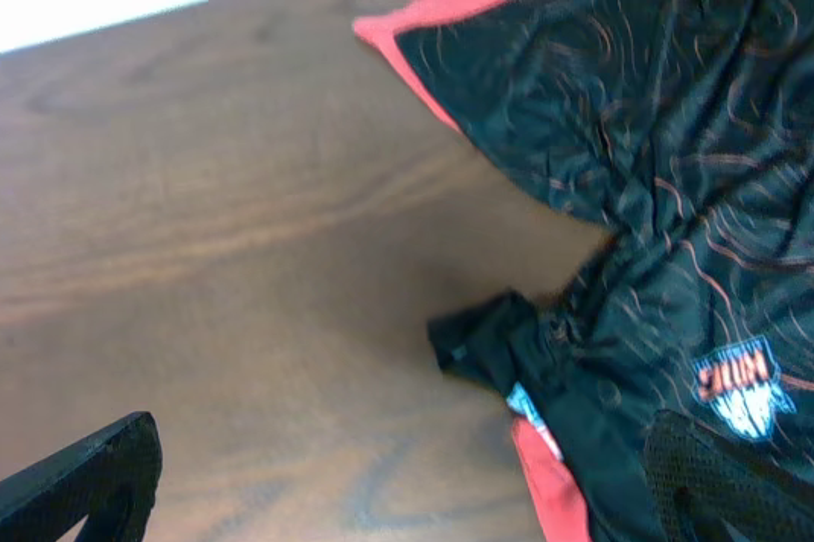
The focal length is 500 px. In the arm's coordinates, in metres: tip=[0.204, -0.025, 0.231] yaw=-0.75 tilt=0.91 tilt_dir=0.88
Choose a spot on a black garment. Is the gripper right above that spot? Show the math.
Black garment: pixel (682, 116)
Where the gripper would land: (429, 506)
Error right in the image ≈ 0.221 m
Error up in the image ≈ 0.296 m
Image right, in the arm's axes = (cos(yaw), sin(yaw)) = (cos(-0.75), sin(-0.75)) = (0.732, -0.682)
Image up, in the arm's axes = (-sin(yaw), cos(yaw)) = (0.682, 0.732)
Move = error right · image right + error up · image up = 0.221 · (0.732, -0.682) + 0.296 · (0.682, 0.732) = (0.364, 0.066) m
New position = tip + move = (0.204, -0.025) + (0.364, 0.066) = (0.568, 0.041) m
Length of the move = √(0.364² + 0.066²) = 0.370 m
Lined up (within 0.02 m)? 0.370 ≥ 0.02, so no
